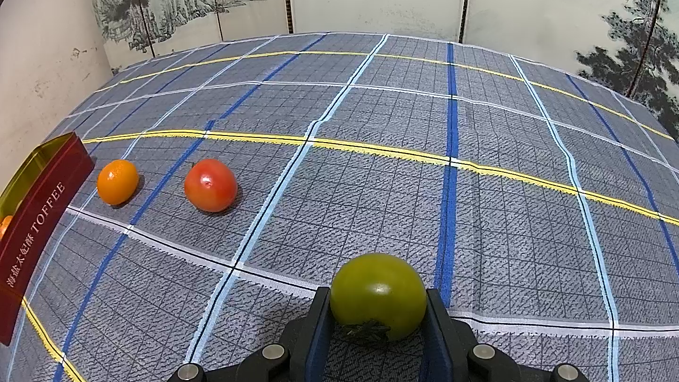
### distance camera the green tomato at x=378, y=297
3.8 inches

### Give me the width of the green tomato at x=378, y=297, please.
1.4 inches

### Measure the straight-line distance from the small red tomato at x=211, y=186 to the green tomato at x=378, y=297.
4.6 inches

